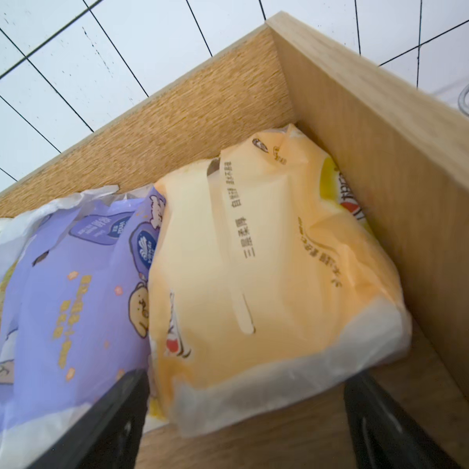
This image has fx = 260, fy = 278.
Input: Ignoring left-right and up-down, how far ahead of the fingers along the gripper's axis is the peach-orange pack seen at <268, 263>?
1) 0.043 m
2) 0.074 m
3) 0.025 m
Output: 3) 0.025 m
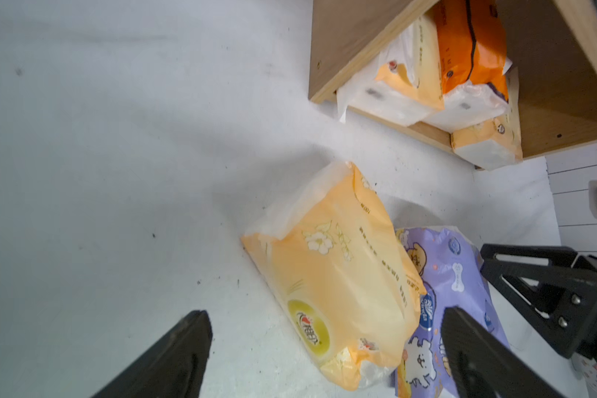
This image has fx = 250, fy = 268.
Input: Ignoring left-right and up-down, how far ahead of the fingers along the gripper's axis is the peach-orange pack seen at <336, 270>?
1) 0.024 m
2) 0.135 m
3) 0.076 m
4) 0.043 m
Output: 4) 0.043 m
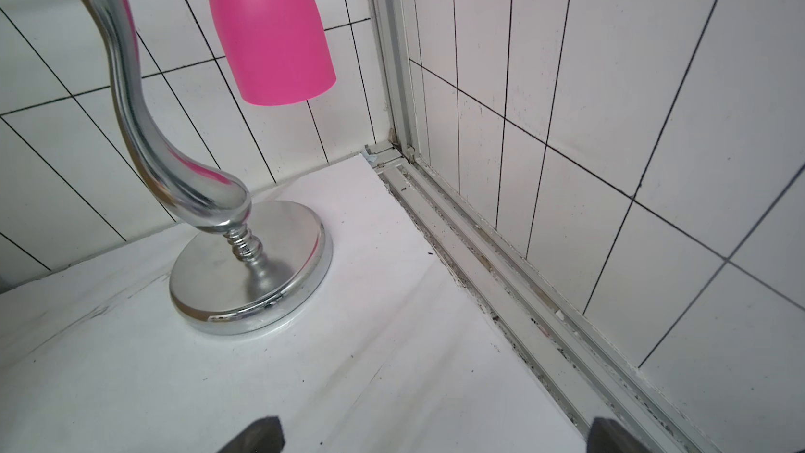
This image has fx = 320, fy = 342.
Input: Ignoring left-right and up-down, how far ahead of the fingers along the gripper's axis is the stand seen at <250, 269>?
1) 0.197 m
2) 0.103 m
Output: 1) 0.197 m
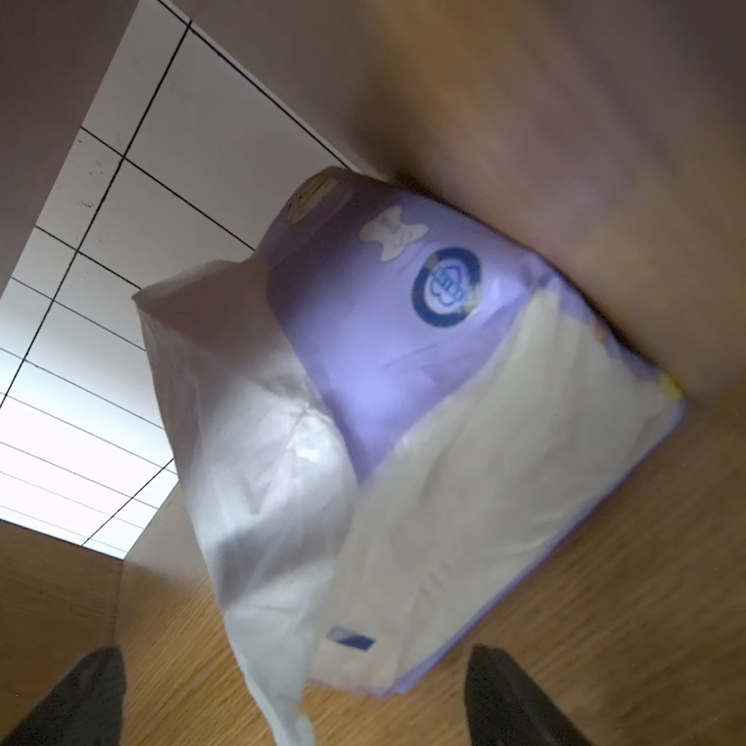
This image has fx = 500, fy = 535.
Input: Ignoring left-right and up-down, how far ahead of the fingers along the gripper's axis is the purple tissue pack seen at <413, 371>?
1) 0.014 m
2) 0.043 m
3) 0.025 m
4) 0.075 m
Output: 2) 0.043 m
